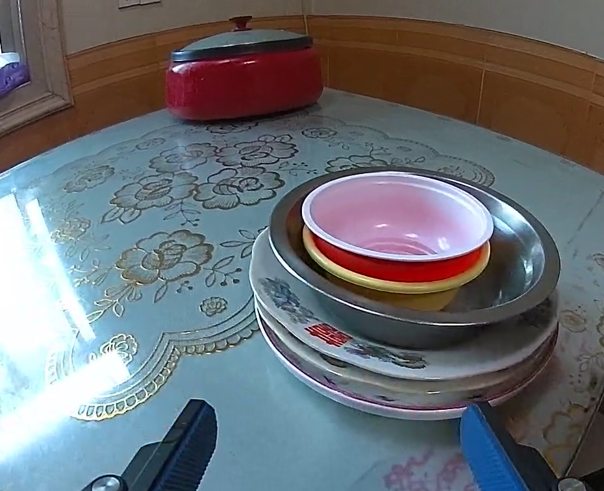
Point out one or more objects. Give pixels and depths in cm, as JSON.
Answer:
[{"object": "steel bowl", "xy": [523, 260], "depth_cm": 22.6}, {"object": "table", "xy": [16, 299], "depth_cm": 31.6}, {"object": "yellow bowl", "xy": [406, 289], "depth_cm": 19.8}, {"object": "red lidded pot", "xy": [243, 78], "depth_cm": 67.1}]

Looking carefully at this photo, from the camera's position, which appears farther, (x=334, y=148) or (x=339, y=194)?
(x=334, y=148)

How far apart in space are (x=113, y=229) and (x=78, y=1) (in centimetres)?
121.7

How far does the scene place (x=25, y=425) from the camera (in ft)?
0.668

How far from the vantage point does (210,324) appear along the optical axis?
0.921 ft

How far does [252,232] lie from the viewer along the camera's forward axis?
0.381 m

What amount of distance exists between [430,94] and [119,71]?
118.4 cm

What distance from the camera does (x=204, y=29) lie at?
142.5 centimetres

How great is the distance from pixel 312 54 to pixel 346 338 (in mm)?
687

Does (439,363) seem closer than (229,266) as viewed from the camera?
Yes

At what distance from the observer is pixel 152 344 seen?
26.5 centimetres

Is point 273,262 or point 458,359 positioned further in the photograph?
point 273,262

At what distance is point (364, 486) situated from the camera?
0.175 meters

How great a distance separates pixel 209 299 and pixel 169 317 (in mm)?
35

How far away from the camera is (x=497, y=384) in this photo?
171mm

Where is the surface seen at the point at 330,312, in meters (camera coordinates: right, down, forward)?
(0.016, 0.037, 0.218)

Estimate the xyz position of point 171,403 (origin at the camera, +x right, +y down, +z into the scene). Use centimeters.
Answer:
(-8.2, 9.4, 22.3)

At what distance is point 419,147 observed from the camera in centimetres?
57.0
